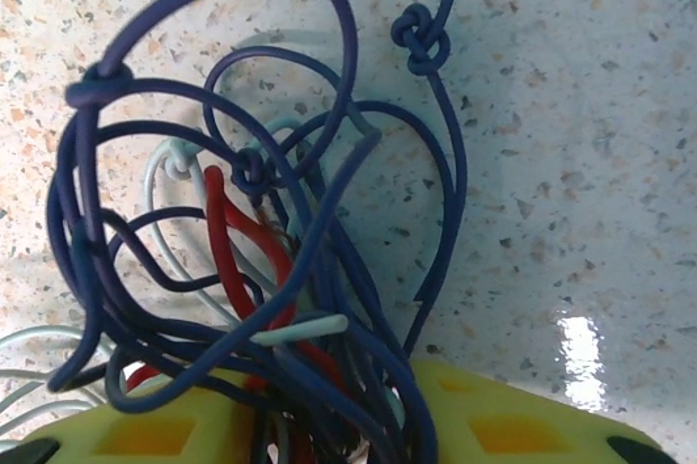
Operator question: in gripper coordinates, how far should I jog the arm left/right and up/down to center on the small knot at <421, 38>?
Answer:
Right 1.6 centimetres / up 5.7 centimetres.
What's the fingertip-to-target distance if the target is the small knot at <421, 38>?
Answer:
6.3 centimetres.
